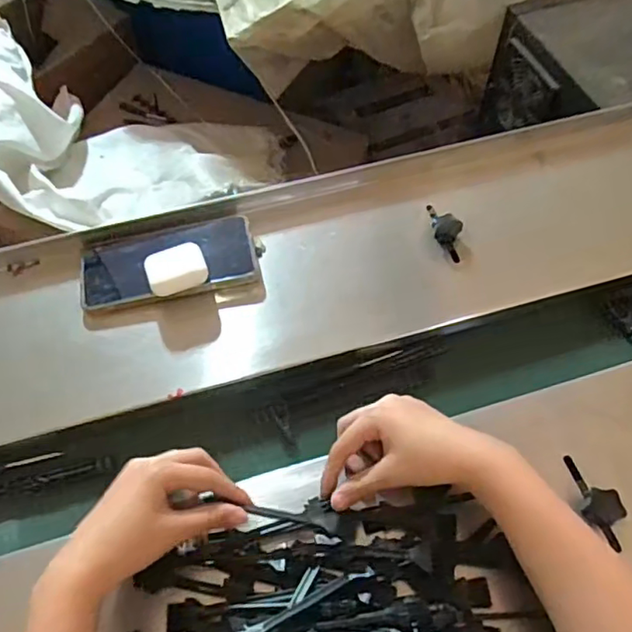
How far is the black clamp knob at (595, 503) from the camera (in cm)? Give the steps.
Edge pixels: (564, 456), (621, 552)
Real span across the view: about 8.2 cm
Apparent span = sqrt((621 - 564)^2 + (552 - 456)^2) = 112 px
Focal length: about 570 px
Distance from the camera = focal length * real span / apparent span = 570 * 8.2 / 112 = 41.7 cm
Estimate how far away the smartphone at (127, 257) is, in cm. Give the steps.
Edge pixels: (81, 283), (256, 248)
Real span across the view: about 16.6 cm
Apparent span = sqrt((256 - 81)^2 + (283 - 248)^2) = 178 px
Distance from the camera = focal length * real span / apparent span = 570 * 16.6 / 178 = 53.2 cm
